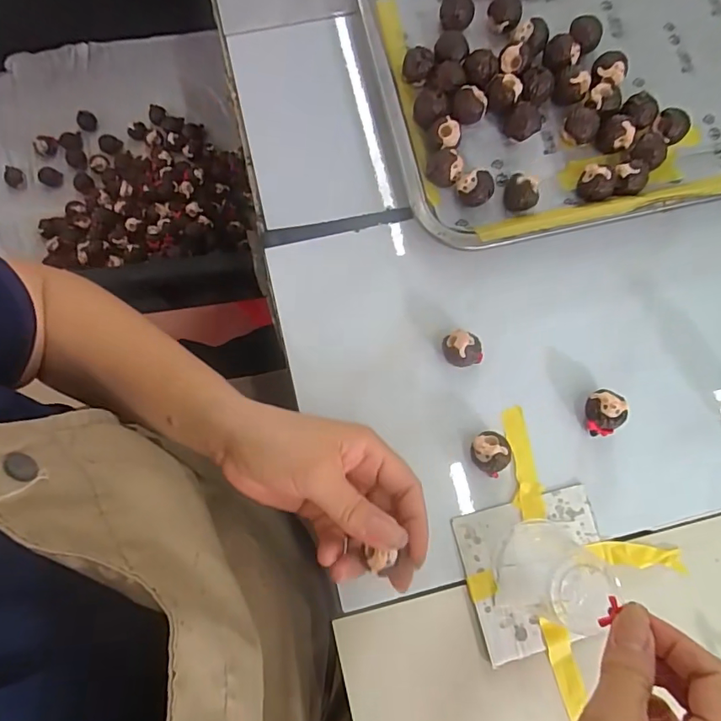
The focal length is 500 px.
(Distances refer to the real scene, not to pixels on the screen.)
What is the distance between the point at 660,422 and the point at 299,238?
0.933ft

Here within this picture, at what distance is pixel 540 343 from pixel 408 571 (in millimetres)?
180

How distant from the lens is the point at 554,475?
1.094ft

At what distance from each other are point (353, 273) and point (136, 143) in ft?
1.64

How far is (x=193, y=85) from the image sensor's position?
714 millimetres

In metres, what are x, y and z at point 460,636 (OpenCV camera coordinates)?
(0.063, 0.175, 0.316)

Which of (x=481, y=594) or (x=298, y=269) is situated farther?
(x=298, y=269)

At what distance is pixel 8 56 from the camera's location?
0.68m

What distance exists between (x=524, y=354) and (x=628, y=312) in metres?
0.08

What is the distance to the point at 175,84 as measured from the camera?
714 millimetres

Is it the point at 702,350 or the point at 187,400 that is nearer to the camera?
the point at 187,400

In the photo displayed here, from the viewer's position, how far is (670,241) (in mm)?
357

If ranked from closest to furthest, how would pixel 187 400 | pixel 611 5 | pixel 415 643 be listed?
1. pixel 187 400
2. pixel 415 643
3. pixel 611 5

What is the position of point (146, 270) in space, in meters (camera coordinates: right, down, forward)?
(-0.233, -0.098, 0.543)

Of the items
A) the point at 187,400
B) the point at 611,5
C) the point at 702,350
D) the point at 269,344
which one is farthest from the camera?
the point at 269,344

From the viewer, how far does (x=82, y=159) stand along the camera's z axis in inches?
26.65

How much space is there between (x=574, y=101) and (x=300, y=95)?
21.6cm

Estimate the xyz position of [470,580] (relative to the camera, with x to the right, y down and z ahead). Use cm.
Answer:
(7.0, 14.0, 31.6)

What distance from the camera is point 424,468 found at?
332mm

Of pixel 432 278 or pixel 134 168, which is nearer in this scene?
pixel 432 278

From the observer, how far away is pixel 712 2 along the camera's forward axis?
41.2cm

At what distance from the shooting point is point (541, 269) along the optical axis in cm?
34.9

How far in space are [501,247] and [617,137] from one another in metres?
0.12
